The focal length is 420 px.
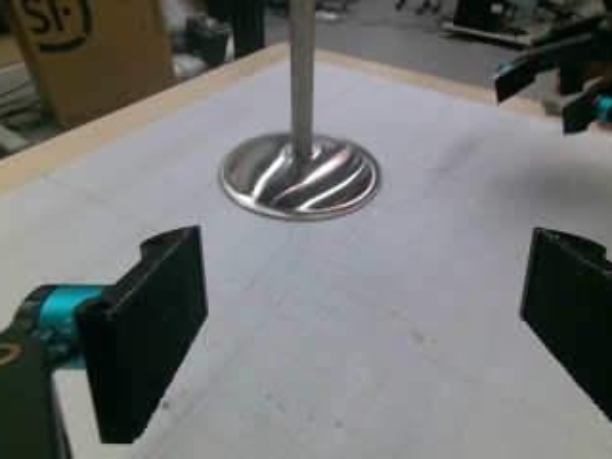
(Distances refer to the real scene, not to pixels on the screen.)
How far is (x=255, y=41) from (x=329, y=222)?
1.190 metres

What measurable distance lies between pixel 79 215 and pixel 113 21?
1582 millimetres

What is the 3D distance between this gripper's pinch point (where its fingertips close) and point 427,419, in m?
0.142

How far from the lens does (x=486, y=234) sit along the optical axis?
324mm

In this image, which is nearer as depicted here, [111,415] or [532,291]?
[111,415]

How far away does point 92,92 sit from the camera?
1.679 m

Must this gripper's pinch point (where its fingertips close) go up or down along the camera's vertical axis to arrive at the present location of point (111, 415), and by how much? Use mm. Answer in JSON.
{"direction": "down", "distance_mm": 22}

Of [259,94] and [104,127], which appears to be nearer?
[104,127]

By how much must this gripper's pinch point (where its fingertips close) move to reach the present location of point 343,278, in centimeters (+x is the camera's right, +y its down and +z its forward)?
(1.1, 2.6, 17.2)

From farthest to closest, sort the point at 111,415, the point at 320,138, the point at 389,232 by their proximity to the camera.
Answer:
the point at 320,138, the point at 389,232, the point at 111,415

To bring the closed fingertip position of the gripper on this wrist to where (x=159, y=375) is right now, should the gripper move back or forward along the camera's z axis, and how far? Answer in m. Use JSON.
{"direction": "back", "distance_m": 0.036}

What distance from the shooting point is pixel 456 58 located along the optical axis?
2.576 m

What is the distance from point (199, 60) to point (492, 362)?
2334 mm

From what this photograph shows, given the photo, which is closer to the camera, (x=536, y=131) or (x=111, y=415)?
(x=111, y=415)

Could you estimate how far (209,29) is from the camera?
7.268ft

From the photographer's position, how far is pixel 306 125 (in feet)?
1.155

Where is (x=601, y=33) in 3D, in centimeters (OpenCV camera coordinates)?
(23.1, -15.4, 31.2)

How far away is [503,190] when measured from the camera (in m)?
0.372

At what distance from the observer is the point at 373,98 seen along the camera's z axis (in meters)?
0.517

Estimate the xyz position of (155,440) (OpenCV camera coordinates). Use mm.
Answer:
(-72, 102, 202)

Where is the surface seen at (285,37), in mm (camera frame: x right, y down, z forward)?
(-129, -1263, 2727)

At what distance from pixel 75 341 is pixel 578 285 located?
94 millimetres

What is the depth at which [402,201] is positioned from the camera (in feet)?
1.165

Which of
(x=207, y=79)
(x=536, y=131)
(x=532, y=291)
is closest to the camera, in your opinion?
(x=532, y=291)

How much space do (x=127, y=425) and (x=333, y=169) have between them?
327 mm

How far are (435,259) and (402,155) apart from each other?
14.6 cm

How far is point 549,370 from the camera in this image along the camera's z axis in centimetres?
23.3
